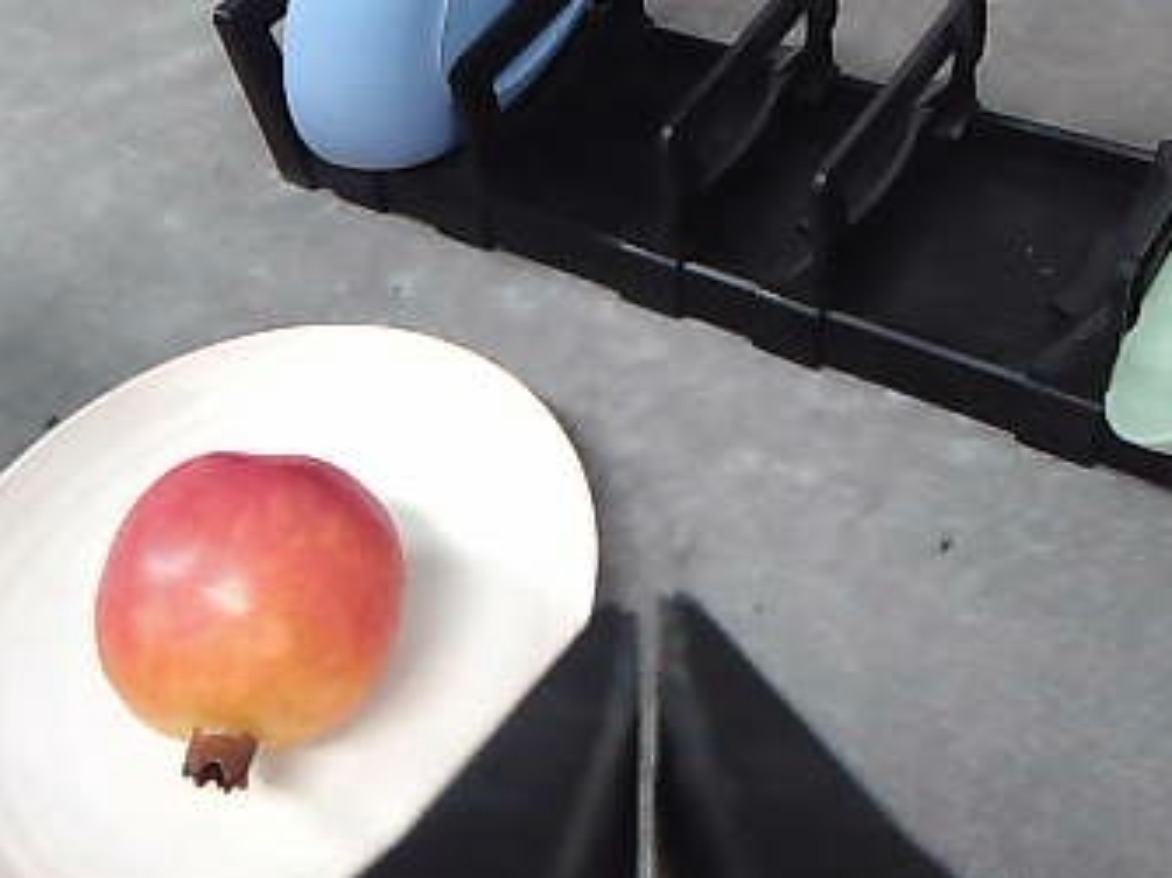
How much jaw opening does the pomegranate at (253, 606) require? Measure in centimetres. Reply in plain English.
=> The physical width of the pomegranate at (253, 606) comes out to 8.0 cm.
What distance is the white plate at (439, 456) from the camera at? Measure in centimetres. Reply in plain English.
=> The white plate at (439, 456) sits 48.6 cm from the camera.
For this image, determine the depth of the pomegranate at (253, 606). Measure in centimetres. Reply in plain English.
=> Measured from the camera, the pomegranate at (253, 606) is 38.7 cm away.
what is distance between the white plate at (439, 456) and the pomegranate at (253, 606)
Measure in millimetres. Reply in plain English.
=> A string stretched from the white plate at (439, 456) to the pomegranate at (253, 606) would measure 107 mm.
